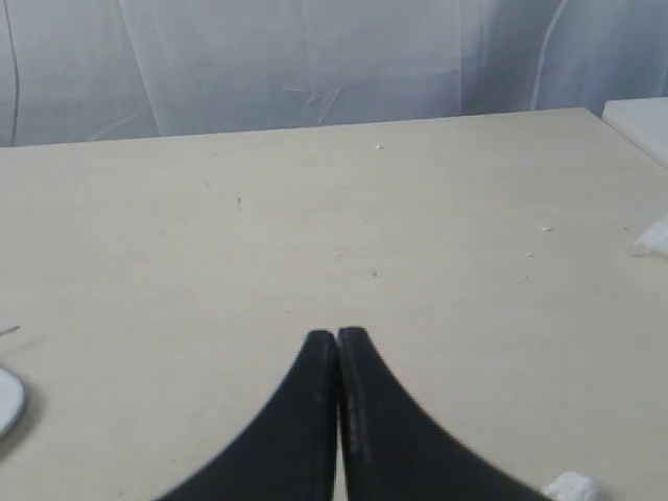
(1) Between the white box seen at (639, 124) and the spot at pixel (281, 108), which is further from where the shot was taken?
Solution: the spot at pixel (281, 108)
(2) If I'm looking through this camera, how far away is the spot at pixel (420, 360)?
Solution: 33.7 centimeters
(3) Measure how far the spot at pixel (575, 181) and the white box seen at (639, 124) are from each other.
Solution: 15.3 centimeters
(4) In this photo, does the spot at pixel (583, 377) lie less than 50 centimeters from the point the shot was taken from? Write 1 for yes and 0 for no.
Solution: 1
